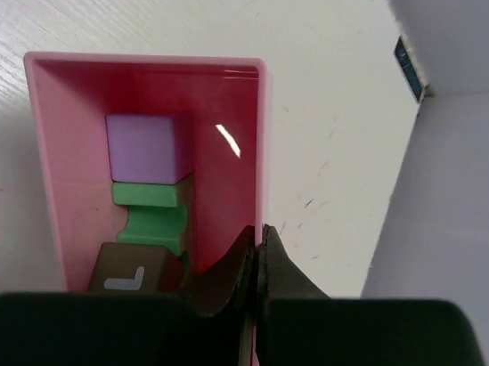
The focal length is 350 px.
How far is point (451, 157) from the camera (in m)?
0.529
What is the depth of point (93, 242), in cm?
14.1
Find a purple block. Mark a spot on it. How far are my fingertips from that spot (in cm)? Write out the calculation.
Where the fingertips would meet: at (259, 234), depth ≈ 14.9 cm
Purple block: at (150, 148), depth ≈ 14.6 cm
Forward = object depth - fingertip depth = 14.6 - 14.9 = -0.3 cm
Right of the fingertips ≈ -4.6 cm
Down from the fingertips ≈ -3.6 cm
Total distance = √(forward² + right² + down²) = √((-0.3)² + (-4.6)² + (-3.6)²) = 5.8 cm
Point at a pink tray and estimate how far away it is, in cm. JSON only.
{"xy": [75, 88], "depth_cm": 12.3}
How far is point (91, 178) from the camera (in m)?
0.137
